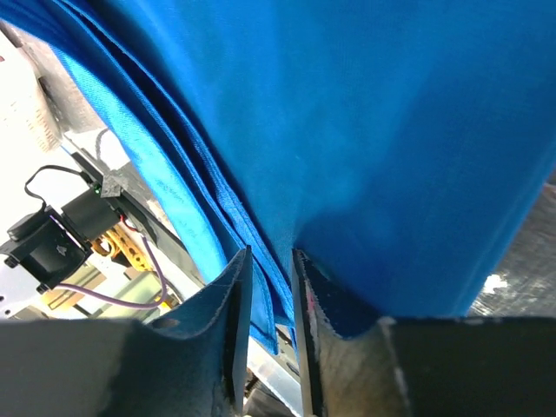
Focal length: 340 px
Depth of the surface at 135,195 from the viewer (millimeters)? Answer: I'd estimate 398mm.
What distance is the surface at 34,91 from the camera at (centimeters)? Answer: The depth is 32.3cm.
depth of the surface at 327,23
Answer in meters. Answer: Roughly 0.068m from the viewpoint.
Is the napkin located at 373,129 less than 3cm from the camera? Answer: no
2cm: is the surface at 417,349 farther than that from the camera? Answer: yes
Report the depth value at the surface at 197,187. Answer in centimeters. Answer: That's 16.7cm.
